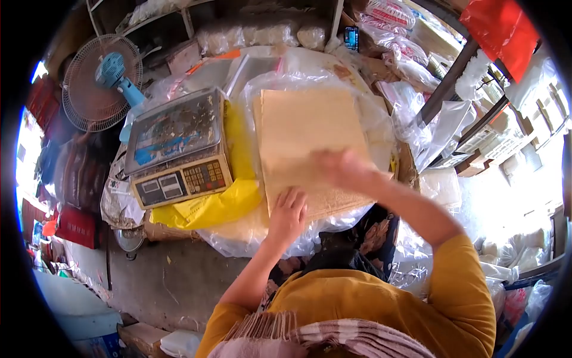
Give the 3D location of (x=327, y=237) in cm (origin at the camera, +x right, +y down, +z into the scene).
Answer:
(16.3, 33.8, 95.3)

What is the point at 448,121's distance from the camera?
32.1 centimetres

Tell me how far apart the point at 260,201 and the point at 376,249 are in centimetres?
38.6

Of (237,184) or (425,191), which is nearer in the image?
(237,184)

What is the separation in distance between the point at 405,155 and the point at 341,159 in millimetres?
313

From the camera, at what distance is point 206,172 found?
43.1 cm

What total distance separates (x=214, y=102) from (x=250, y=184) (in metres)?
0.264

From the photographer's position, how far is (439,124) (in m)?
0.334

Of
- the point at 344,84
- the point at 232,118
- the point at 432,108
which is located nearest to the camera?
the point at 432,108

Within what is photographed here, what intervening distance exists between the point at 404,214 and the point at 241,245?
1.256 ft

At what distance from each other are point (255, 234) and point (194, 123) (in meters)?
0.342

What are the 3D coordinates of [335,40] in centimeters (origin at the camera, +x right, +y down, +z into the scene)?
(18.4, -64.2, 68.4)

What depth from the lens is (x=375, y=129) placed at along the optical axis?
530 millimetres

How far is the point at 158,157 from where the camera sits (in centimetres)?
39.0

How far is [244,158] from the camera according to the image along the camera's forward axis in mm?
502

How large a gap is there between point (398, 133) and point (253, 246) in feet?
1.720

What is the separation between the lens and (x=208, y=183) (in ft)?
1.451

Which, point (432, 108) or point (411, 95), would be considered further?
point (411, 95)

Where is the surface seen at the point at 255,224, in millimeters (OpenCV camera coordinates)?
(-105, 124, 446)

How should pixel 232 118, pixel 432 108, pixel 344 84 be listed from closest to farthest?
pixel 432 108, pixel 232 118, pixel 344 84

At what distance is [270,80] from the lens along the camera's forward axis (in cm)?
55.4

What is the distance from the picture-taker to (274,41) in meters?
0.729
